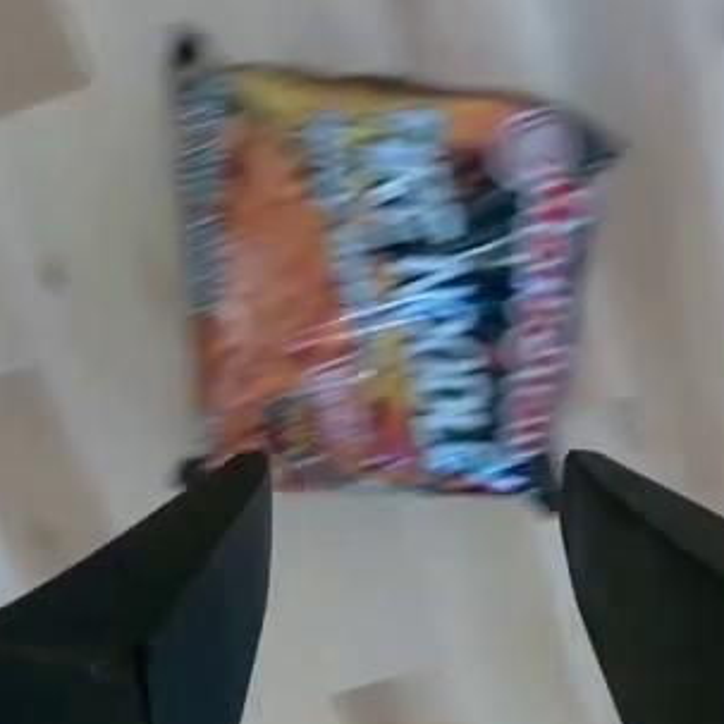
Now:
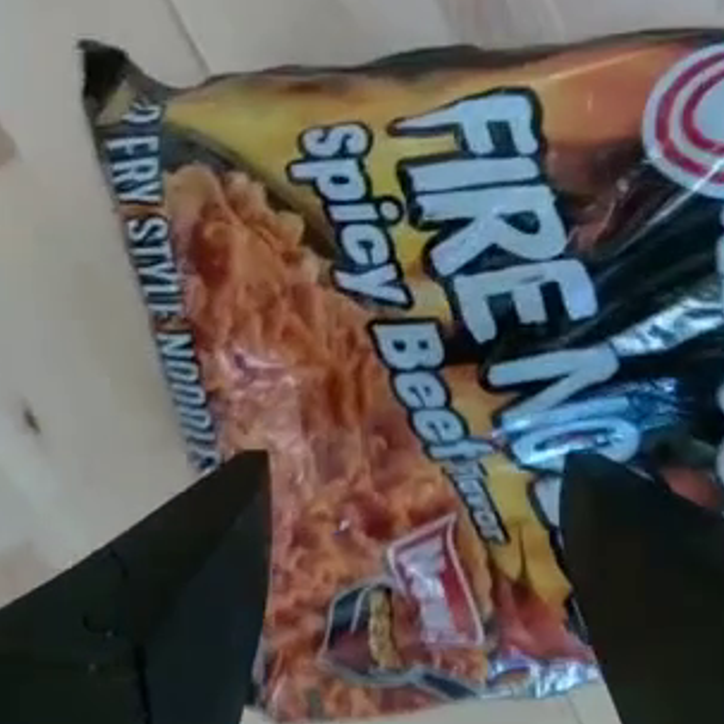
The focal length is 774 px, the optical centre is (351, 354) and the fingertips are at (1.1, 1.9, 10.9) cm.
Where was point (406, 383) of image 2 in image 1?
[338, 265]
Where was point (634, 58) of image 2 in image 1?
[493, 106]
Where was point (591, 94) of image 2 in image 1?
[467, 120]
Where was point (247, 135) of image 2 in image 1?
[274, 104]
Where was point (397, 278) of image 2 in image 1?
[345, 203]
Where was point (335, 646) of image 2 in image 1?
[265, 434]
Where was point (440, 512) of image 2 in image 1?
[346, 352]
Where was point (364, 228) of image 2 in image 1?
[330, 172]
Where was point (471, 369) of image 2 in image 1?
[379, 260]
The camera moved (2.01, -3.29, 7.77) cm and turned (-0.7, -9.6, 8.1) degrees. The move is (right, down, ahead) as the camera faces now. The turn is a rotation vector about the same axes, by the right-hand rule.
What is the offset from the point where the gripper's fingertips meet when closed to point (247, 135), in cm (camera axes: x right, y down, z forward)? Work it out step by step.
Same point in image 1: (274, 104)
Lens distortion: small
Corrected for the turn = (274, 104) rotated by (0.7, 9.6, -8.1) degrees = (368, 99)
Shift in x = 368 - 247 = 121 px
Pixels from centre = 368 - 351 = 17 px
Depth = (focal length * move right - pixels from centre * move ahead) / shift = (774 * 2.01 - 17 * 7.77) / 121 = (1555.74 - 132.09) / 121 = 1423.65 / 121 = 11.8 cm
Right of the camera = (x - centre x) * depth / focal length = (247 - 351) * 11.8 / 774 = -1.6 cm
Down from the camera = (y - centre y) * depth / focal length = (135 - 354) * 11.8 / 774 = -3.3 cm
From the fingertips = (right, down, depth) - fingertips = (-1.6, -3.3, 11.8) - (1.1, 1.9, 10.9) = (-2.7, -5.2, 0.9) cm
Is that point where the fingertips would close? no
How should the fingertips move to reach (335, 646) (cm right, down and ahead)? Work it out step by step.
Same point in image 1: (265, 434)
Lens distortion: small
Corrected for the turn = (265, 434) rotated by (0.7, 9.6, -8.1) degrees = (406, 426)
Shift in y = 426 - 646 = -220 px
Pixels from centre = 426 - 354 = 72 px
Depth = (focal length * move down - pixels from centre * move ahead) / shift = (774 * (-3.29) - 72 * 7.77) / (-220) = (-2546.46 - 559.44) / (-220) = -3105.9 / (-220) = 14.1 cm
Right of the camera = (x - centre x) * depth / focal length = (335 - 351) * 14.1 / 774 = -0.3 cm
Down from the camera = (y - centre y) * depth / focal length = (646 - 354) * 14.1 / 774 = 5.3 cm
From the fingertips = (right, down, depth) - fingertips = (-0.3, 5.3, 14.1) - (1.1, 1.9, 10.9) = (-1.4, 3.4, 3.2) cm
Is that point where the fingertips would close? no
